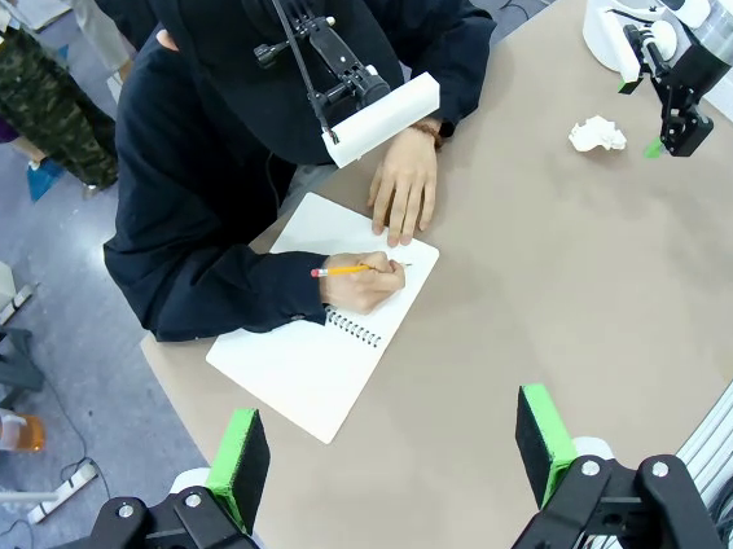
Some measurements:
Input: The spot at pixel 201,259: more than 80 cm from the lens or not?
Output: no
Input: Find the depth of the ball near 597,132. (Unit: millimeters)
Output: 581 mm
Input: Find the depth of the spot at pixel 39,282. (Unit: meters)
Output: 1.827 m
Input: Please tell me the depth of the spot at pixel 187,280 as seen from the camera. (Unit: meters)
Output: 0.557 m
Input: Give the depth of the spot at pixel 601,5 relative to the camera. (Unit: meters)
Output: 0.546 m
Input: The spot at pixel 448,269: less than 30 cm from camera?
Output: no
